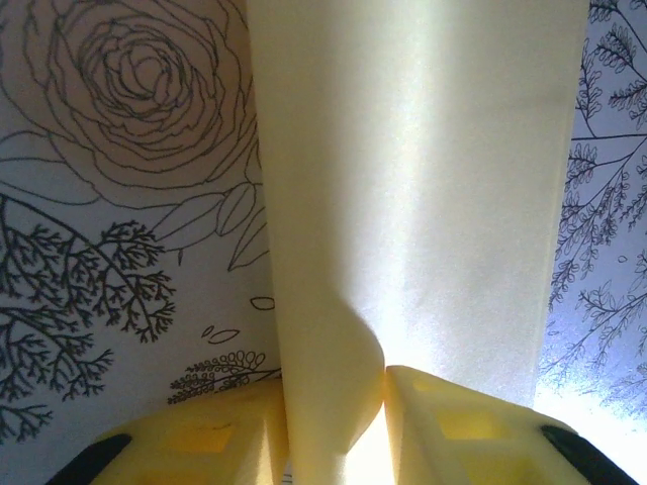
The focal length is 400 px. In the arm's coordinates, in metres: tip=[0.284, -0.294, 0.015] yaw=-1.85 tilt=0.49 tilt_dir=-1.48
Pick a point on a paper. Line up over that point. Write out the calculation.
Paper: pixel (404, 202)
Where the gripper would land: (334, 387)
Error right in the image ≈ 0.017 m
Error up in the image ≈ 0.043 m
Image right, in the arm's axes = (cos(yaw), sin(yaw)) = (cos(-1.85), sin(-1.85)) = (-0.276, -0.961)
Image up, in the arm's axes = (-sin(yaw), cos(yaw)) = (0.961, -0.276)
Move = error right × image right + error up × image up = 0.017 × (-0.276, -0.961) + 0.043 × (0.961, -0.276) = (0.037, -0.028) m
Goal = tip + move = (0.284, -0.294) + (0.037, -0.028) = (0.321, -0.322) m
Distance to move = √(0.037² + (-0.028)²) = 0.046 m
Lined up before moving (within 0.02 m)? 0.046 ≥ 0.02, so no
